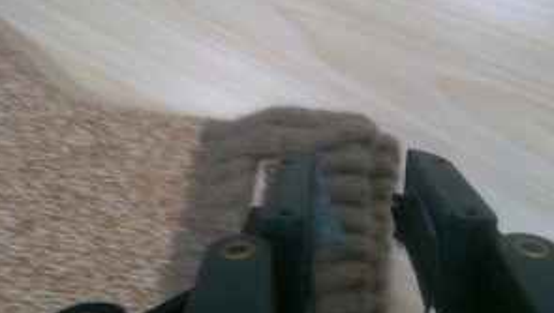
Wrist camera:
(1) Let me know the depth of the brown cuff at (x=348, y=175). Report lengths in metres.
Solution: 0.137
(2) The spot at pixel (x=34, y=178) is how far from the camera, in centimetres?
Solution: 19.1
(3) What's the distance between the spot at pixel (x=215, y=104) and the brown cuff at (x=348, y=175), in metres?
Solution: 0.078
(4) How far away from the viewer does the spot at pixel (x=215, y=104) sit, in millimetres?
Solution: 188
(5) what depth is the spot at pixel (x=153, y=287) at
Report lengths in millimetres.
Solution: 160
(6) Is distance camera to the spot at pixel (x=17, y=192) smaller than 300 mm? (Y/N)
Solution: Y
